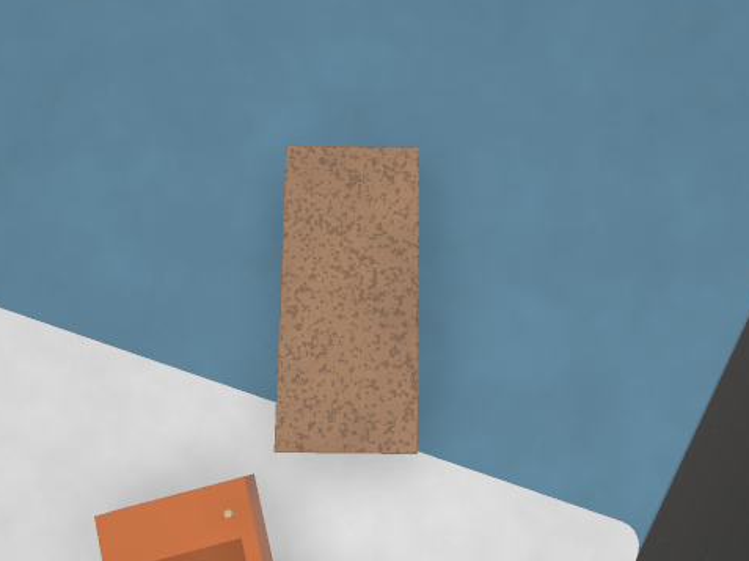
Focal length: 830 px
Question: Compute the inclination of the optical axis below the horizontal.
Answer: 80 deg

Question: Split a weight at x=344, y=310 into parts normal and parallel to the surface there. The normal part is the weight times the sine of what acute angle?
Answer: 90 deg

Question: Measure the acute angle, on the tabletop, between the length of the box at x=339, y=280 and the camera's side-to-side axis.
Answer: 89 deg

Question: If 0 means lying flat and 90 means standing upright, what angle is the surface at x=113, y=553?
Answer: 0 deg

